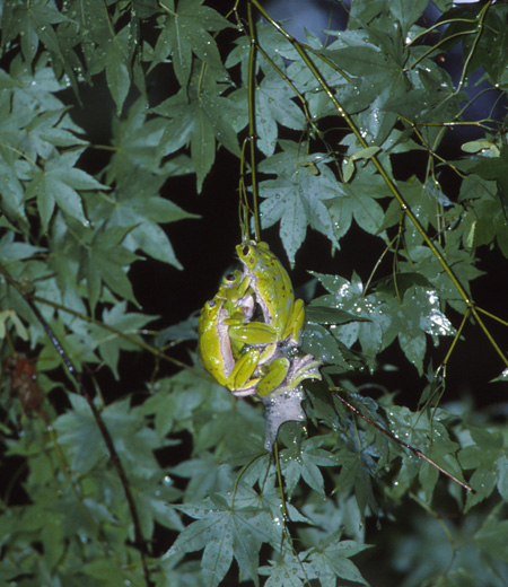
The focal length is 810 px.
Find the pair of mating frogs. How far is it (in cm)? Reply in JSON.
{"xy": [250, 338], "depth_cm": 39.2}
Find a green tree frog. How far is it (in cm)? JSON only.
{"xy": [226, 349], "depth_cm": 40.5}
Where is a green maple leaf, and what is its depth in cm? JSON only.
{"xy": [298, 195], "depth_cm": 49.0}
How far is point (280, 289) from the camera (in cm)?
39.7
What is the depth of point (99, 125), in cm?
65.8
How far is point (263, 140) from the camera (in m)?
0.500
